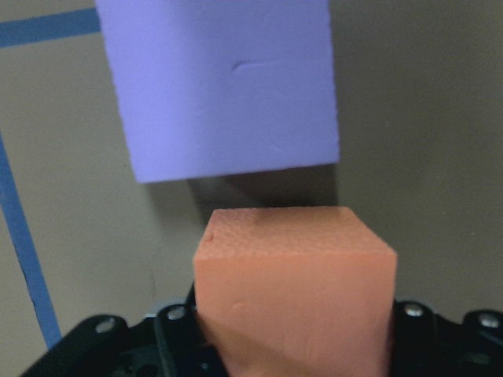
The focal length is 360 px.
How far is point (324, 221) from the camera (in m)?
0.14
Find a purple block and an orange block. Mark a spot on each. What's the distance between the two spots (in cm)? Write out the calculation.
Purple block: pixel (223, 86), depth ≈ 9.7 cm
Orange block: pixel (295, 290), depth ≈ 10.8 cm
Gap across the image ≈ 6.1 cm
Depth gap = 10.8 − 9.7 = 1.1 cm
Straight-line distance = √(gap across the image² + depth gap²) = √(6.1² + 1.1²) = 6.2 cm
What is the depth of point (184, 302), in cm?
11.5
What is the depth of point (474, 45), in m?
0.15
